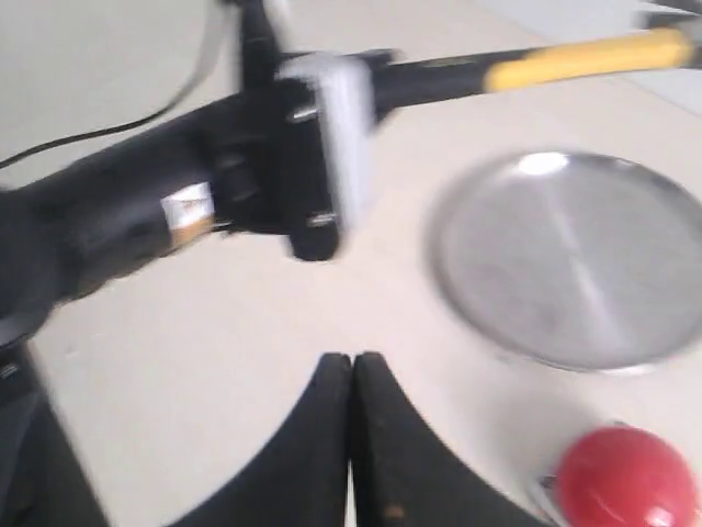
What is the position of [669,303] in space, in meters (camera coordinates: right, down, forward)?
(0.276, 0.053, 0.471)

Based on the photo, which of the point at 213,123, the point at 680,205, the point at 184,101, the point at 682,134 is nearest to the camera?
the point at 213,123

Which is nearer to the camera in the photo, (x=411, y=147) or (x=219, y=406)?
(x=219, y=406)

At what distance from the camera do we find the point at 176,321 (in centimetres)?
52.2

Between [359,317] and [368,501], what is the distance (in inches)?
16.76

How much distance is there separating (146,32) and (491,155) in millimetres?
543

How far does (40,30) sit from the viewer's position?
2.753 ft

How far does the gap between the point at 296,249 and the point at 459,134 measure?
16.51 inches

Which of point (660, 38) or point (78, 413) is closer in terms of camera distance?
point (660, 38)

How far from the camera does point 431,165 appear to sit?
1.967ft

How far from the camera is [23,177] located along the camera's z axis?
25.82 inches

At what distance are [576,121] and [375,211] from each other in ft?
0.827

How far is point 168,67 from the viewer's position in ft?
2.458

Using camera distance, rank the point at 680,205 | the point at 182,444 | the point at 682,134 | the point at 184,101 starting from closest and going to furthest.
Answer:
the point at 182,444 < the point at 680,205 < the point at 682,134 < the point at 184,101

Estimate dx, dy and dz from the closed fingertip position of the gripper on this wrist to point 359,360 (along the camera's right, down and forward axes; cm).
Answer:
(0.1, -0.9, -0.8)

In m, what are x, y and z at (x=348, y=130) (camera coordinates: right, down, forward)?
(0.000, -0.046, 0.221)

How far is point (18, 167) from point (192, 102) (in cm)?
22.3

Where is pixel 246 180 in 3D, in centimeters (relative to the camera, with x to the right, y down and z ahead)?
(-4.7, -2.8, 24.5)

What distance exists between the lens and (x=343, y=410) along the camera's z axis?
91 mm

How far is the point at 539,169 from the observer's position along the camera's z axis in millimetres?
571

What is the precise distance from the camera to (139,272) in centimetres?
56.0

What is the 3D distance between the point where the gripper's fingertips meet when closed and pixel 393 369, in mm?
361

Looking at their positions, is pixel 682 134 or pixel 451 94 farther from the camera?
pixel 682 134

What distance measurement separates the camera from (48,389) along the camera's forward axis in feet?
1.626

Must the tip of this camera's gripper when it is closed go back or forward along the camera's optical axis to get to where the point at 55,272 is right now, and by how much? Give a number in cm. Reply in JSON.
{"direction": "forward", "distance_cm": 9.4}

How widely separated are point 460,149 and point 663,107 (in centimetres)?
22.9

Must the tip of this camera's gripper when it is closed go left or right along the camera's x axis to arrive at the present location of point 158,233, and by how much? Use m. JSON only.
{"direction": "left", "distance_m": 0.087}
